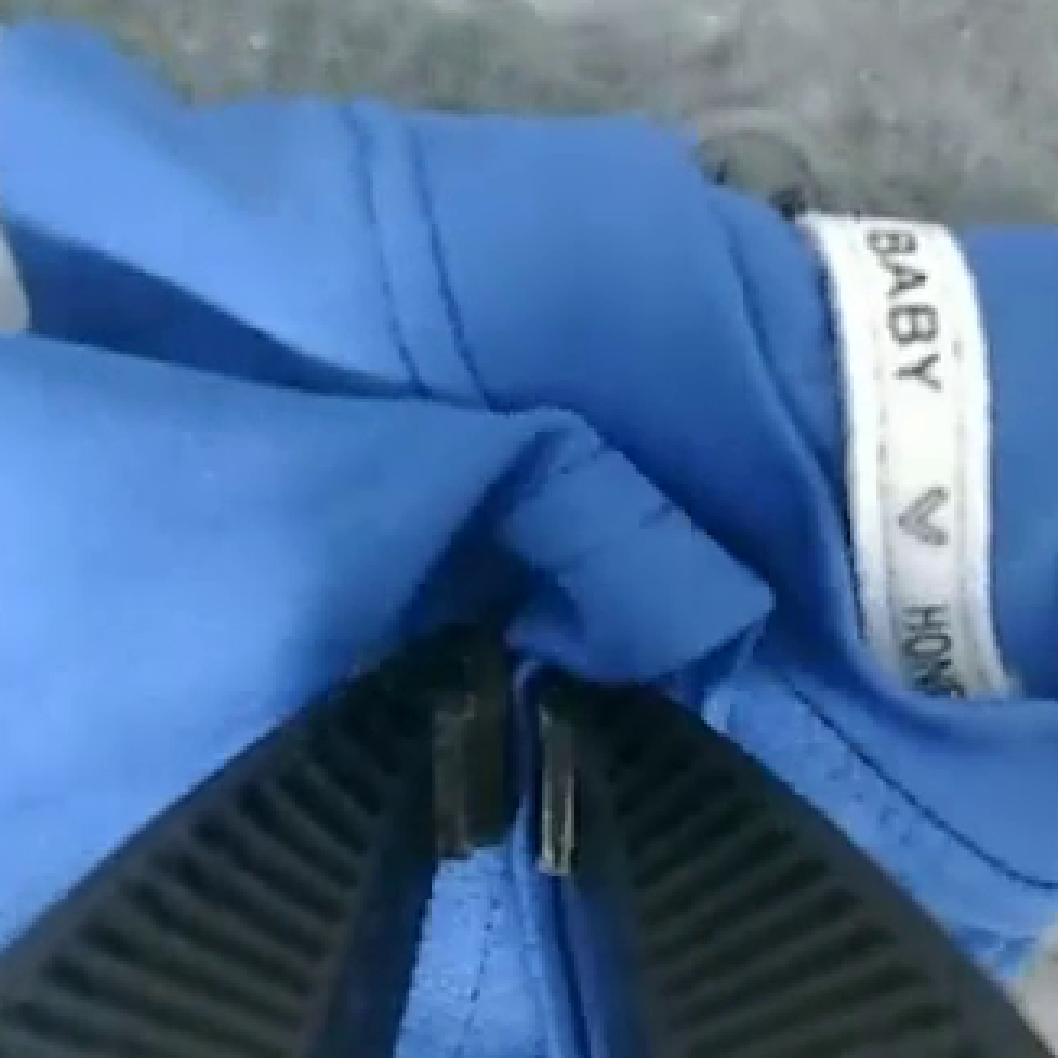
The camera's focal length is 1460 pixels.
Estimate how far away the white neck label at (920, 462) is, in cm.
12.2
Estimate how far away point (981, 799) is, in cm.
12.3
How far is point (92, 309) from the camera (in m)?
0.113
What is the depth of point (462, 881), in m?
0.130
